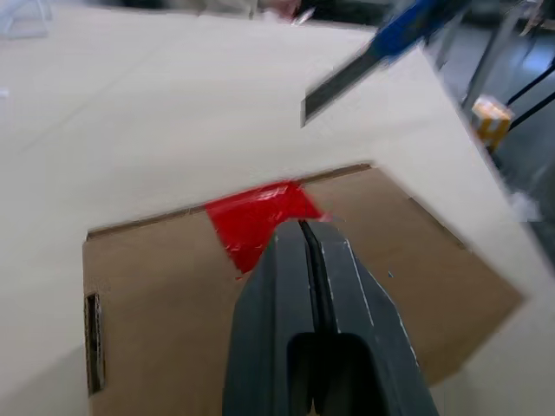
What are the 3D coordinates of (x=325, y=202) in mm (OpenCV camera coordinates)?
(24, -2, 161)

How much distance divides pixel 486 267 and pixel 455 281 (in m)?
0.02

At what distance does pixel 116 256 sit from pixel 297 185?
3.41 inches

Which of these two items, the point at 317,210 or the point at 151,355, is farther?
the point at 317,210

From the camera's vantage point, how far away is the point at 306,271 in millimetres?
67

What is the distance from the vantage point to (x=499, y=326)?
4.90 inches

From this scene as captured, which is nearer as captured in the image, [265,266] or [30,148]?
[265,266]

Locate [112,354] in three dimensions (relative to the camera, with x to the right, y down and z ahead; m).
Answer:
(-0.047, 0.043, 0.097)

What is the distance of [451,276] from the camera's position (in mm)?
129

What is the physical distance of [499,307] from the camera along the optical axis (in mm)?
121

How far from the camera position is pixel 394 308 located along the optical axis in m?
0.06

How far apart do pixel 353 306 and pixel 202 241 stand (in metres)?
0.09

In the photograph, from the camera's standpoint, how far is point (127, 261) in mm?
126

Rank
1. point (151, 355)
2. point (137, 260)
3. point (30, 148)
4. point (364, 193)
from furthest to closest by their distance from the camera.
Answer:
point (30, 148) → point (364, 193) → point (137, 260) → point (151, 355)

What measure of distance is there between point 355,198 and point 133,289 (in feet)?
0.34

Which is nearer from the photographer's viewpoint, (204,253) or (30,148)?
(204,253)

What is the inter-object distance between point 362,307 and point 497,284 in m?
0.10

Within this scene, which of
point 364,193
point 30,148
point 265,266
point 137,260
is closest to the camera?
point 265,266

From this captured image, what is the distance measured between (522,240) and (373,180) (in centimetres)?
14.1

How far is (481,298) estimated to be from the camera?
0.403 ft

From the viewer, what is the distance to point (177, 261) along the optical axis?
12.7cm

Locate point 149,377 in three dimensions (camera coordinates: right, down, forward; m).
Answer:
(-0.034, 0.046, 0.091)

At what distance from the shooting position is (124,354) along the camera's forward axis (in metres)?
0.10
